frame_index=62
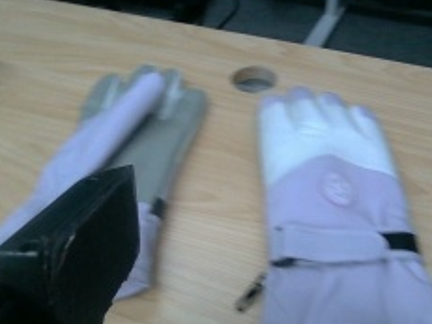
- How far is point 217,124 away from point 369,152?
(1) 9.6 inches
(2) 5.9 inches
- 2
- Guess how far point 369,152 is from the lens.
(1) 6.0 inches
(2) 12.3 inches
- 2
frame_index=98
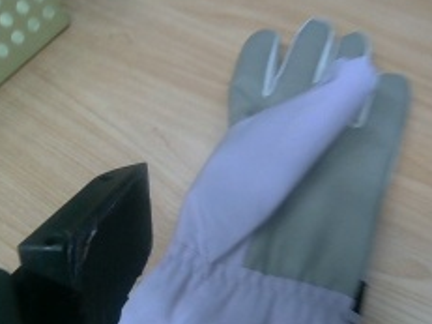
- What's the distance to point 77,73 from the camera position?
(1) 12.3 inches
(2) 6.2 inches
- 1
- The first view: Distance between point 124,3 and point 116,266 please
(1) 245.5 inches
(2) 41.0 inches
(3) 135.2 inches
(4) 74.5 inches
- 4
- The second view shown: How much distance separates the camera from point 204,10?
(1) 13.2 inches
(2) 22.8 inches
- 1
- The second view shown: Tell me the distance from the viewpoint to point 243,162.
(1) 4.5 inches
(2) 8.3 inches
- 2
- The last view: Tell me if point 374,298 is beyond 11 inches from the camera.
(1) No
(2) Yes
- 1
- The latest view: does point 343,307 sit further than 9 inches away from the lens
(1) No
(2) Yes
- 1
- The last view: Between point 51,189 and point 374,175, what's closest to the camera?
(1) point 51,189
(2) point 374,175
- 2
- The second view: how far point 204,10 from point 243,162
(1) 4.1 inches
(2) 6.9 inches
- 2
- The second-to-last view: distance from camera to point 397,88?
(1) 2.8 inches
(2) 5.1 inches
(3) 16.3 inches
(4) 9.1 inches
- 3
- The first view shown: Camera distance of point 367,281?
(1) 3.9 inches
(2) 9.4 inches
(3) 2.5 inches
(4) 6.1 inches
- 2
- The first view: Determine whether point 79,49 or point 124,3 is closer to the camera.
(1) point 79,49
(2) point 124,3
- 1
